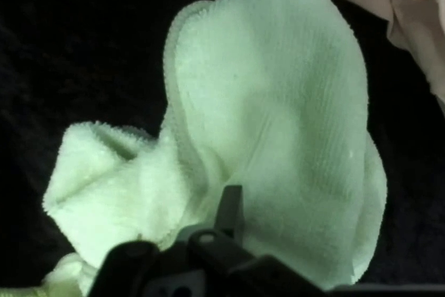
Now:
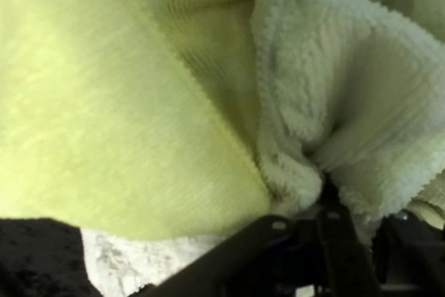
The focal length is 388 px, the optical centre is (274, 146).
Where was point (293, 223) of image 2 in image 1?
on the gripper
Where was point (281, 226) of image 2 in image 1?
on the gripper
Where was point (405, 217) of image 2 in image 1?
on the gripper
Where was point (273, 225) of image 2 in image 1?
on the gripper
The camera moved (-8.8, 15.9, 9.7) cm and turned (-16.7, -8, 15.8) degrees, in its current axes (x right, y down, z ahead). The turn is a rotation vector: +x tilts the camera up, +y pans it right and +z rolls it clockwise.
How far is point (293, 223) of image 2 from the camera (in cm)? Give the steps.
In image 1: it moves with the camera, so can't triangulate
Depth by eye: about 12.5 cm
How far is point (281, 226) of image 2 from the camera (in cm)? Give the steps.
In image 1: it moves with the camera, so can't triangulate
Depth by eye: about 12.0 cm
